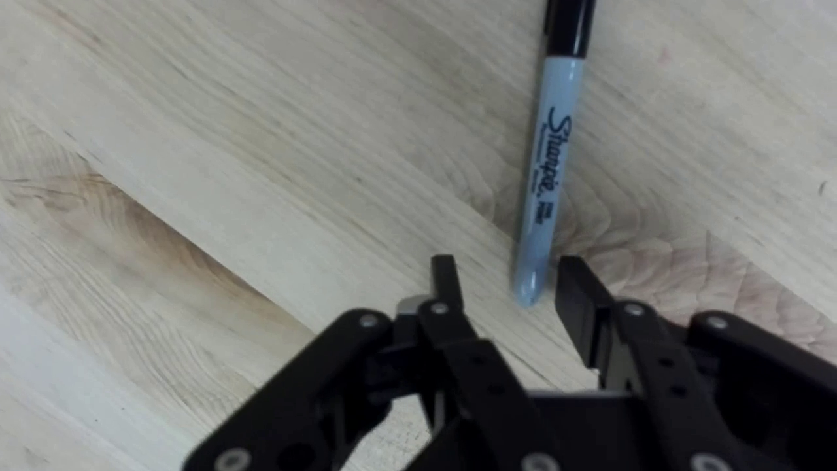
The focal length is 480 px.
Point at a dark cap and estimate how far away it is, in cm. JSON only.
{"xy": [567, 25], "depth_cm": 14.8}
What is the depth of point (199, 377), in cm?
22.5
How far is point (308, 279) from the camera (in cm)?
20.0
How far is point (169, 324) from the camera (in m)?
0.220
